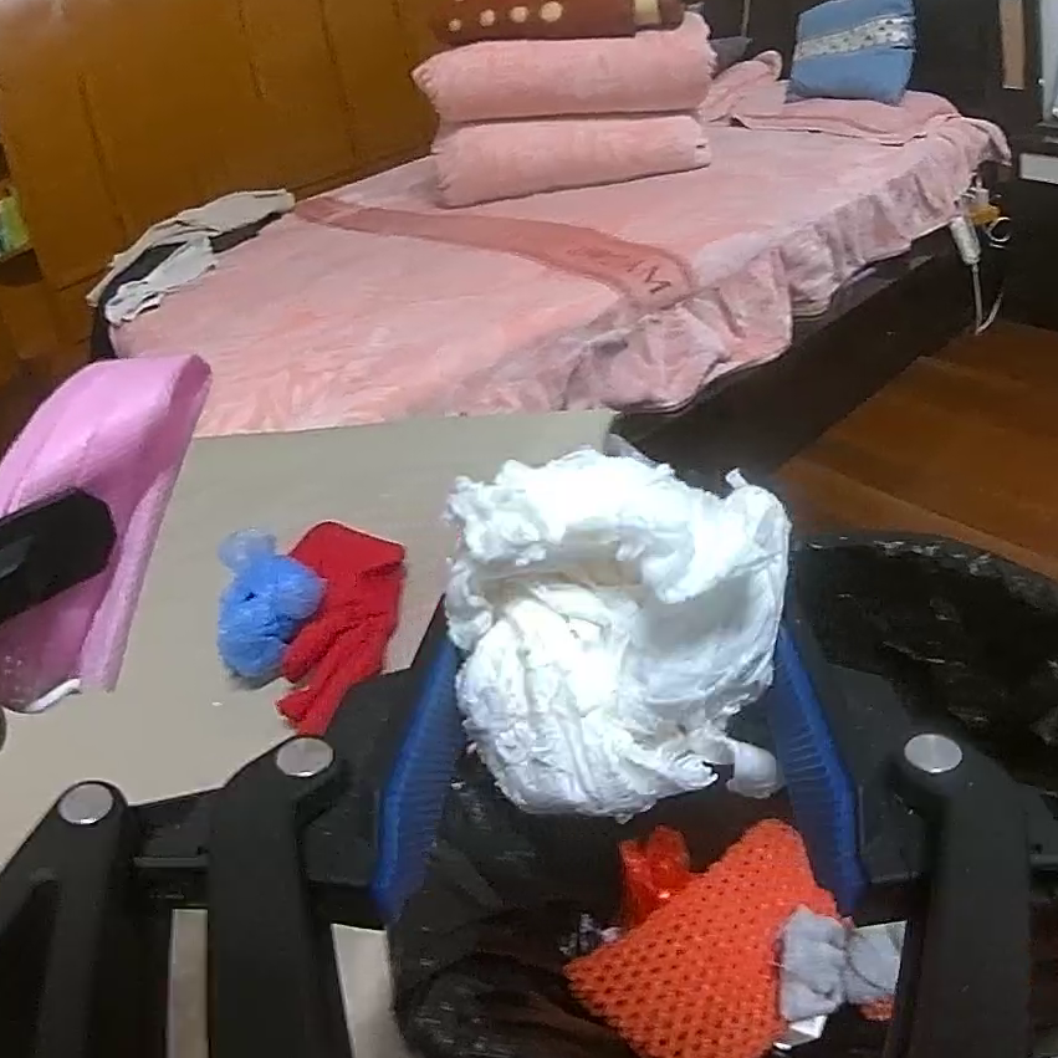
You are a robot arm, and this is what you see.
In distance from the camera, the wooden wardrobe at (x=183, y=64) compared with the crumpled white tissue wad at (x=617, y=624) is farther.
Centring the wooden wardrobe at (x=183, y=64) horizontally in the photo means moving it to the right.
The vertical direction in the picture that takes the crumpled white tissue wad at (x=617, y=624) to the wooden wardrobe at (x=183, y=64) is up.
To place the crumpled white tissue wad at (x=617, y=624) at the wooden wardrobe at (x=183, y=64), the robot would have to move it horizontally to the left in the image.
